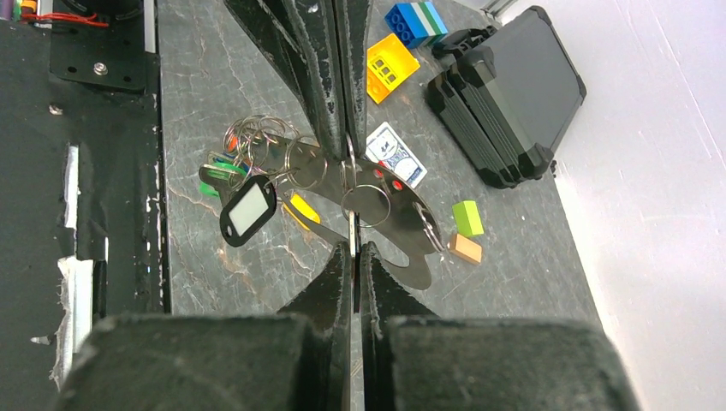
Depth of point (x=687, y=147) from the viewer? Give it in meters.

Looks like 0.602 meters.

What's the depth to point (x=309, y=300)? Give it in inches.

Maybe 3.4 inches.

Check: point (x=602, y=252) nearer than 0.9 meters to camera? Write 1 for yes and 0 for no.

1

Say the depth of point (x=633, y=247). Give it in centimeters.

It's 65.8 centimeters away.

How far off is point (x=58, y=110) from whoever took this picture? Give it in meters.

That's 0.303 meters.

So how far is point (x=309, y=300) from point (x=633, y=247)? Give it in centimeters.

76.2 centimeters or so.

